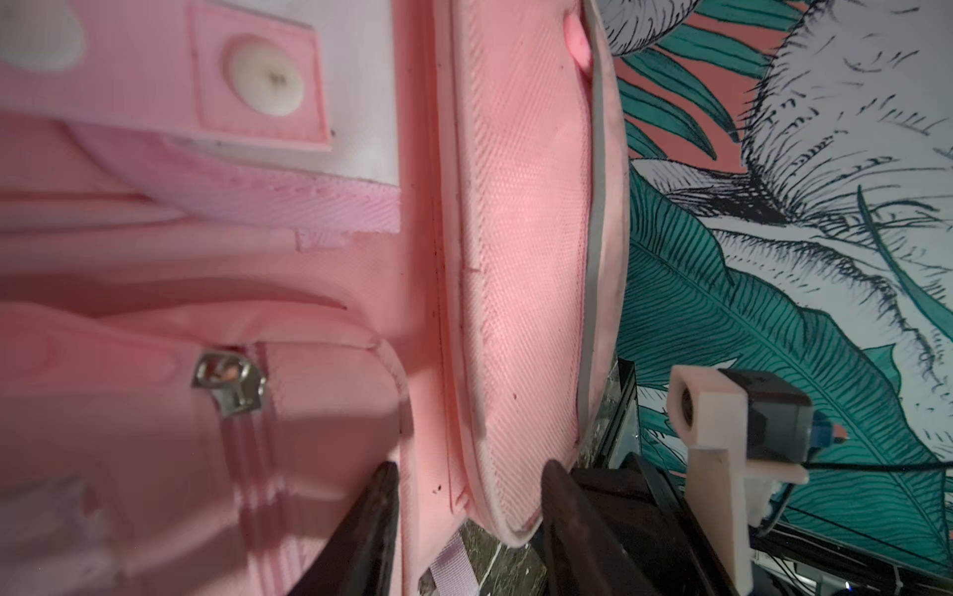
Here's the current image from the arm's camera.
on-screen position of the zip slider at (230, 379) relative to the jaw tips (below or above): Above.
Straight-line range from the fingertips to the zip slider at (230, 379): 0.064 m.
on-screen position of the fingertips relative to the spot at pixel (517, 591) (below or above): Above.
